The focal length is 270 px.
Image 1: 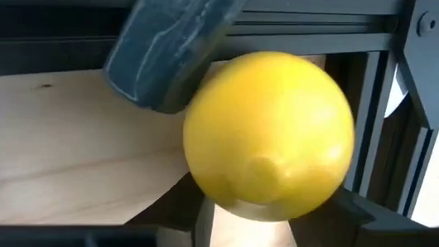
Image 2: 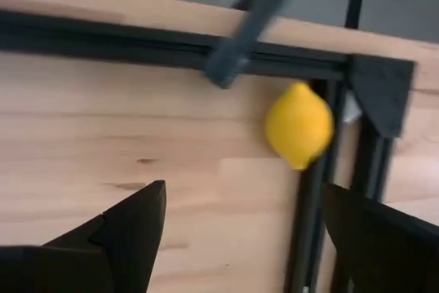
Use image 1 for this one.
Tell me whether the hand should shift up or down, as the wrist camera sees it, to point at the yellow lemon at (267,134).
up
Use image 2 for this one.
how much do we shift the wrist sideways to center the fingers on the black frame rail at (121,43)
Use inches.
left by 2.6 inches
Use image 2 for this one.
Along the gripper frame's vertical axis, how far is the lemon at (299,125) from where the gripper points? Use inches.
up by 0.2 inches
